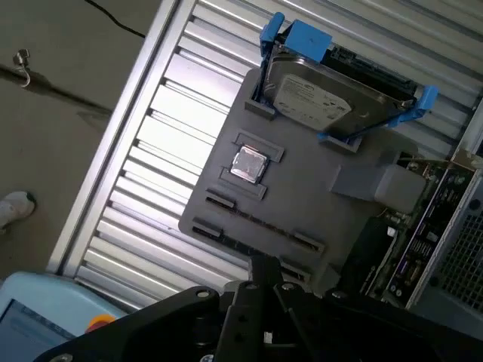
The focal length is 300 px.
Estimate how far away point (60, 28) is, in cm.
111.5
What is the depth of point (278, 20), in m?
0.181
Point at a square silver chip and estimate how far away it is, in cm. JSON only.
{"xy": [249, 164], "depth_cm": 33.0}
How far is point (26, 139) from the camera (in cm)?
113.6
